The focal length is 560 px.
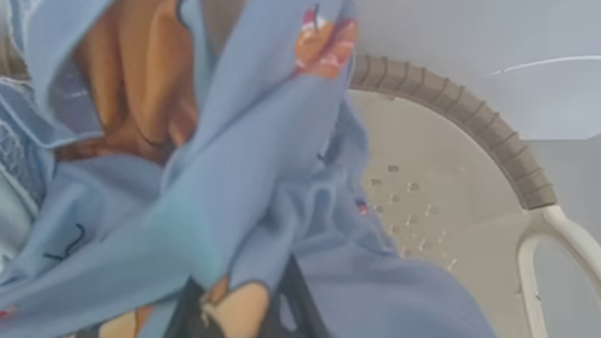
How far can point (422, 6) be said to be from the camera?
18.5 cm

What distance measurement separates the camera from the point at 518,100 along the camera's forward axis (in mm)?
298

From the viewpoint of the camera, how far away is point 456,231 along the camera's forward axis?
0.689ft

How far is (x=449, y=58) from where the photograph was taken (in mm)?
231

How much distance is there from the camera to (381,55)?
0.710 feet

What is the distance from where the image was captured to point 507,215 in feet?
0.630

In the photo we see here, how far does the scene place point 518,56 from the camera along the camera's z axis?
24.3cm

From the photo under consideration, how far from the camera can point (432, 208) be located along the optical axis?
0.703ft
